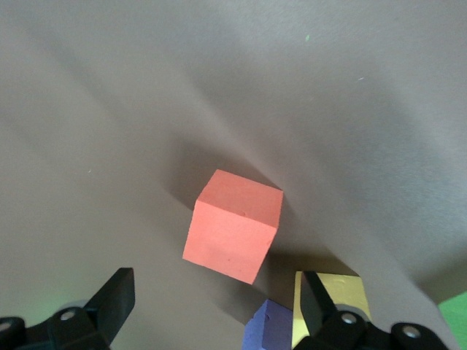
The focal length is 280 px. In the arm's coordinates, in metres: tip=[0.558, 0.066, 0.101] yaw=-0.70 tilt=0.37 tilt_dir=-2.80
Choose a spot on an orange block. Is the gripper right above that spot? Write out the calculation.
Orange block: at (234, 225)
Going straight down, the gripper lands at: (234, 234)
Error right in the picture ≈ 0.000 m
Error up in the picture ≈ 0.008 m
Picture right, in the arm's axes = (cos(yaw), sin(yaw)) = (cos(-0.70), sin(-0.70)) = (0.765, -0.644)
Picture up, in the arm's axes = (-sin(yaw), cos(yaw)) = (0.644, 0.765)
Move = error right × picture right + error up × picture up = 0.000 × (0.765, -0.644) + 0.008 × (0.644, 0.765) = (0.005, 0.006) m
Target = tip + move = (0.558, 0.066) + (0.005, 0.006) = (0.563, 0.072) m
Distance to move = √(0.005² + 0.006²) = 0.008 m
Lined up (within 0.02 m)? 0.008 < 0.02, so yes
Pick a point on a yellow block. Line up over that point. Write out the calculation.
Yellow block: at (346, 289)
Going straight down, the gripper lands at: (234, 234)
Error right in the picture ≈ 0.095 m
Error up in the picture ≈ -0.079 m
Picture right, in the arm's axes = (cos(yaw), sin(yaw)) = (cos(-0.70), sin(-0.70)) = (0.765, -0.644)
Picture up, in the arm's axes = (-sin(yaw), cos(yaw)) = (0.644, 0.765)
Move = error right × picture right + error up × picture up = 0.095 × (0.765, -0.644) + (-0.079) × (0.644, 0.765) = (0.022, -0.122) m
Target = tip + move = (0.558, 0.066) + (0.022, -0.122) = (0.580, -0.056) m
Distance to move = √(0.022² + (-0.122)²) = 0.124 m
Lined up before moving (within 0.02 m)? 0.124 ≥ 0.02, so no
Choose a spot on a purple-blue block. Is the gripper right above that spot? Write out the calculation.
Purple-blue block: at (268, 331)
Going straight down, the gripper lands at: (234, 234)
Error right in the picture ≈ 0.026 m
Error up in the picture ≈ -0.127 m
Picture right, in the arm's axes = (cos(yaw), sin(yaw)) = (cos(-0.70), sin(-0.70)) = (0.765, -0.644)
Picture up, in the arm's axes = (-sin(yaw), cos(yaw)) = (0.644, 0.765)
Move = error right × picture right + error up × picture up = 0.026 × (0.765, -0.644) + (-0.127) × (0.644, 0.765) = (-0.062, -0.114) m
Target = tip + move = (0.558, 0.066) + (-0.062, -0.114) = (0.496, -0.048) m
Distance to move = √((-0.062)² + (-0.114)²) = 0.130 m
Lined up (within 0.02 m)? 0.130 ≥ 0.02, so no
